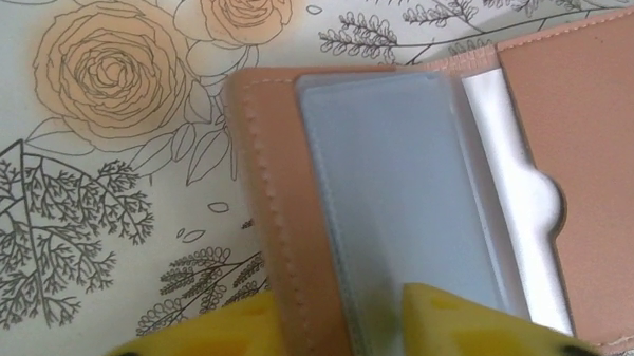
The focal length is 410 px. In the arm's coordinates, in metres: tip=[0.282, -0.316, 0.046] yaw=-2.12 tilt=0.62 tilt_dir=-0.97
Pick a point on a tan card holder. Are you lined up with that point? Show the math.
Tan card holder: pixel (593, 80)
Going straight down, the gripper lands at: (349, 305)
Gap right in the image: about 0.083 m
Gap up in the image: about 0.059 m
Image right, in the arm's axes = (cos(yaw), sin(yaw)) = (cos(-2.12), sin(-2.12)) = (-0.522, -0.853)
Image up, in the arm's axes = (-sin(yaw), cos(yaw)) = (0.853, -0.522)
Move = gap right * image right + gap up * image up = 0.083 * (-0.522, -0.853) + 0.059 * (0.853, -0.522) = (0.007, -0.102) m
Target = tip + move = (0.282, -0.316) + (0.007, -0.102) = (0.289, -0.418) m
Distance to move = sqrt(0.007^2 + (-0.102)^2) = 0.102 m
Lined up (within 0.02 m)? 0.102 >= 0.02, so no
